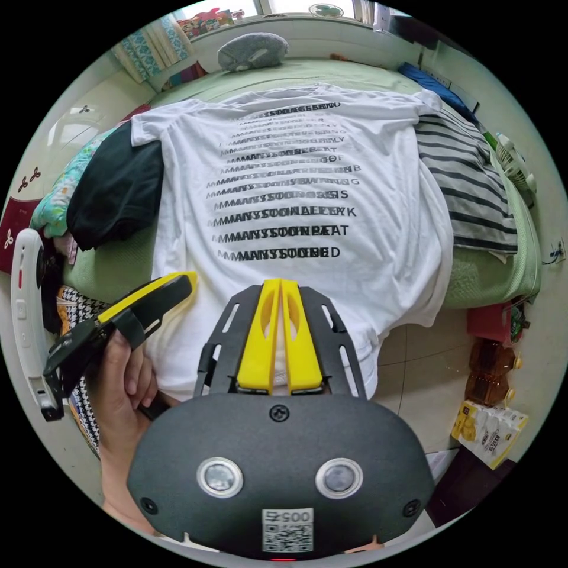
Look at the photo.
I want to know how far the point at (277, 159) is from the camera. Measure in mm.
Its depth is about 227 mm.
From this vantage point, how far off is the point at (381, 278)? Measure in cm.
The camera is 19.1 cm from the point at (381, 278).
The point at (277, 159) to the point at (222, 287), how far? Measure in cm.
Around 22.4 cm, point to point.
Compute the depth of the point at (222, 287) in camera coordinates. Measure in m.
I'd say 0.205 m.
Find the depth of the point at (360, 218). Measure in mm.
It's roughly 191 mm from the lens.
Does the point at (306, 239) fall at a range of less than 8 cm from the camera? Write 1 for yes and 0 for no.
0
